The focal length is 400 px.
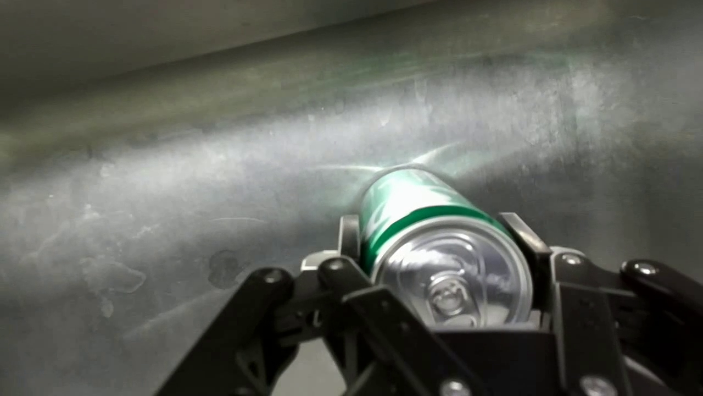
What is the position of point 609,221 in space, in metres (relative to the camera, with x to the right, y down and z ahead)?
(0.141, 0.015, 0.222)

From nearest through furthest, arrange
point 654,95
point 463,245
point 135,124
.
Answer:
point 463,245 < point 654,95 < point 135,124

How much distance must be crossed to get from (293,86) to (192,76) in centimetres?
5.2

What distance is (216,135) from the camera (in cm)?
21.9

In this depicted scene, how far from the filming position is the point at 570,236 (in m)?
0.230

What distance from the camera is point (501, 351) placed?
0.086 m

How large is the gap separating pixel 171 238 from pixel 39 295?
0.283ft

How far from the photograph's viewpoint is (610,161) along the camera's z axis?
0.695 ft

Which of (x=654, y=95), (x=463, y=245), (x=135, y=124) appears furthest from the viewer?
(x=135, y=124)

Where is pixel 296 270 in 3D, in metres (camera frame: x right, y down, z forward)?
(-0.034, 0.045, 0.236)

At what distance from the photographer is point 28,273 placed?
0.233 meters

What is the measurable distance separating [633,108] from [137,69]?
25.0cm

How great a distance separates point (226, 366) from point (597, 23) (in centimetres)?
21.8

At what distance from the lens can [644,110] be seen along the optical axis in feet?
0.643

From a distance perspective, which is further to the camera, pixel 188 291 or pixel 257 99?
pixel 188 291

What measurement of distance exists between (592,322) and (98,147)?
0.787ft

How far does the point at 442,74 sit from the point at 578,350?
0.166m

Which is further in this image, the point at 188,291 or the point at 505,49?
the point at 188,291

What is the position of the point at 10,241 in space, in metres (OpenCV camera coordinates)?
(-0.197, 0.027, 0.229)

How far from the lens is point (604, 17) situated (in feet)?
0.631

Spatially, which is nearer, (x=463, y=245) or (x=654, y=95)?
(x=463, y=245)

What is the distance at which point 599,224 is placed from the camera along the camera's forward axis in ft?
0.738

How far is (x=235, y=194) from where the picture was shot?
8.91 inches
